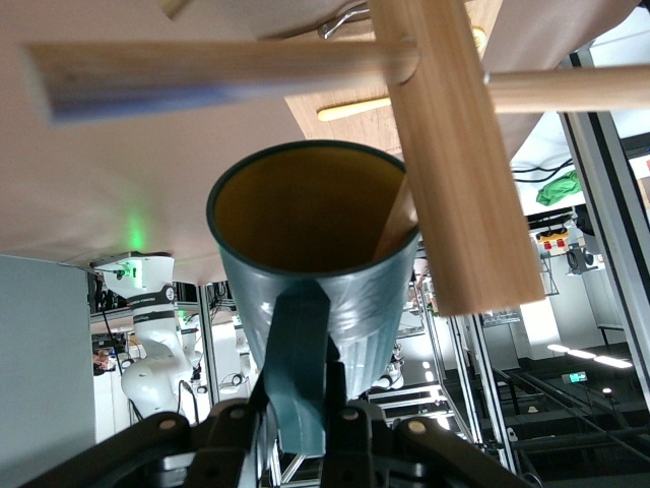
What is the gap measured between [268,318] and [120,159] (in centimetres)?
53.8

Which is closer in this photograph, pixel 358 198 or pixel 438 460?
pixel 438 460

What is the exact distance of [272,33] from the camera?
0.39m

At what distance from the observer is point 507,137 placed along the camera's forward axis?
750mm

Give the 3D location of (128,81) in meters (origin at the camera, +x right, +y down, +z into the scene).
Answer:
(-0.031, -0.026, 0.061)

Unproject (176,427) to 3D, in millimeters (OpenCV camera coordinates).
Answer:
(-42, 50, 108)

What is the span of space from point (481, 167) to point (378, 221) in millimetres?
95

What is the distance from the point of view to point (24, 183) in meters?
0.58

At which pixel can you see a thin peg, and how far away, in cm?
(396,224), 13.6 cm

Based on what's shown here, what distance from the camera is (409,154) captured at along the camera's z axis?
10.2 cm

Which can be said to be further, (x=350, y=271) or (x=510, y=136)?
(x=510, y=136)

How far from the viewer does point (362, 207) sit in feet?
0.61

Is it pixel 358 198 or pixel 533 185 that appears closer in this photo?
pixel 358 198

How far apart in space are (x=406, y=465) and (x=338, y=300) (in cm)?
5.1

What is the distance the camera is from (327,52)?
3.09 inches

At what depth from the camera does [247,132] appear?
56.5cm

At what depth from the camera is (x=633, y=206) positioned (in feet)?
1.50

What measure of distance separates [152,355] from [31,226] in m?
0.49
